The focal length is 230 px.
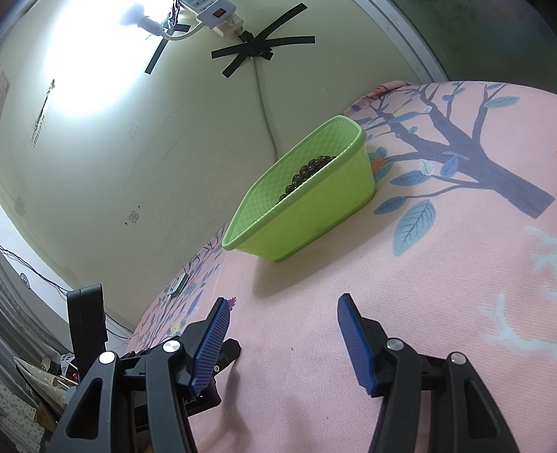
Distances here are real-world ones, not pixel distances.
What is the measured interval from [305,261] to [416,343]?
126mm

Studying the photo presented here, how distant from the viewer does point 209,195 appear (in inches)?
20.25

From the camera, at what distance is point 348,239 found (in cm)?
17.5

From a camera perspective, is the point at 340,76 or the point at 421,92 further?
the point at 340,76

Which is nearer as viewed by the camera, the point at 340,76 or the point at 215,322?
the point at 215,322

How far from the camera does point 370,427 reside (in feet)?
0.223

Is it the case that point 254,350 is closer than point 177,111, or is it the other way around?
point 254,350

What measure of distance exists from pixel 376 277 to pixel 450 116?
190 millimetres

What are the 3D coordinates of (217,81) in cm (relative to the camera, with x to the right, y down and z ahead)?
(-12.3, -29.7, 39.0)

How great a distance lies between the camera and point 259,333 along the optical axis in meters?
0.176

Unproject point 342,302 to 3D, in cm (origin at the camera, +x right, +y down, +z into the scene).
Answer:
(3.2, 3.7, 10.6)

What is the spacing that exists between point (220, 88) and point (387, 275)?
17.83 inches

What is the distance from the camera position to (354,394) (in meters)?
0.088

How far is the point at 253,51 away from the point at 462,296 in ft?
1.601

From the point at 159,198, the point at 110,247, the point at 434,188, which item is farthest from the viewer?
the point at 110,247

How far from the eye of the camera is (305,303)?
0.163 meters

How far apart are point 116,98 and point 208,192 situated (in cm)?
34.2

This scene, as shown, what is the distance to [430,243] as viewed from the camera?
0.114 metres

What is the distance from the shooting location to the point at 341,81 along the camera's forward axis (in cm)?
39.2

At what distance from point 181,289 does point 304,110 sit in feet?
1.570

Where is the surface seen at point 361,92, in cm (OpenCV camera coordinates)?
(17.2, -28.5, 40.0)

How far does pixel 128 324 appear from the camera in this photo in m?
0.746

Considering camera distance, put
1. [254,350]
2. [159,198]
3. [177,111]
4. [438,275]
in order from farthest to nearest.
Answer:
1. [159,198]
2. [177,111]
3. [254,350]
4. [438,275]
